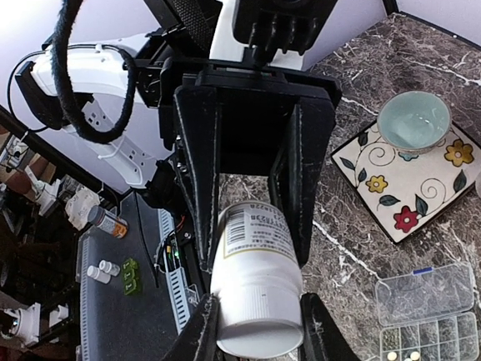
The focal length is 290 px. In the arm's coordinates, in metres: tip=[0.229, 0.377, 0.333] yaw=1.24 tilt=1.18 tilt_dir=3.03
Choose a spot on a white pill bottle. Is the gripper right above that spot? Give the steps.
White pill bottle: pixel (256, 278)
Going straight down, the gripper lands at: (259, 306)
Gap right in the image ~ 0.008 m
Gap up in the image ~ 0.006 m
Image right, in the arm's axes = (cos(yaw), sin(yaw)) = (cos(1.24), sin(1.24)) = (0.325, 0.946)
Image up, in the arm's axes = (-sin(yaw), cos(yaw)) = (-0.946, 0.325)
Move = gap right * image right + gap up * image up = 0.008 * (0.325, 0.946) + 0.006 * (-0.946, 0.325) = (-0.003, 0.010) m
Goal = tip + move = (0.229, 0.377) + (-0.003, 0.010) = (0.226, 0.387) m
Length of the move = sqrt((-0.003)**2 + 0.010**2) = 0.010 m
Lined up (within 0.02 m)? 0.010 < 0.02, so yes
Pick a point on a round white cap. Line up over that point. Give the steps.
Round white cap: pixel (260, 325)
Going straight down, the gripper lands at: (259, 306)
Gap right in the image ~ 0.010 m
Gap up in the image ~ -0.009 m
Image right, in the arm's axes = (cos(yaw), sin(yaw)) = (cos(1.24), sin(1.24)) = (0.325, 0.946)
Image up, in the arm's axes = (-sin(yaw), cos(yaw)) = (-0.946, 0.325)
Move = gap right * image right + gap up * image up = 0.010 * (0.325, 0.946) + (-0.009) * (-0.946, 0.325) = (0.012, 0.007) m
Goal = tip + move = (0.229, 0.377) + (0.012, 0.007) = (0.241, 0.384) m
Length of the move = sqrt(0.012**2 + 0.007**2) = 0.014 m
Already lined up (within 0.02 m)? 0.014 < 0.02, so yes
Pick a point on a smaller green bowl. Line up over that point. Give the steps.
Smaller green bowl: pixel (413, 119)
Going straight down, the gripper lands at: (259, 306)
Gap right in the image ~ 0.140 m
Gap up in the image ~ 0.299 m
Image right, in the arm's axes = (cos(yaw), sin(yaw)) = (cos(1.24), sin(1.24)) = (0.325, 0.946)
Image up, in the arm's axes = (-sin(yaw), cos(yaw)) = (-0.946, 0.325)
Move = gap right * image right + gap up * image up = 0.140 * (0.325, 0.946) + 0.299 * (-0.946, 0.325) = (-0.237, 0.230) m
Goal = tip + move = (0.229, 0.377) + (-0.237, 0.230) = (-0.008, 0.607) m
Length of the move = sqrt((-0.237)**2 + 0.230**2) = 0.330 m
Already lined up (within 0.02 m)? 0.330 >= 0.02, so no
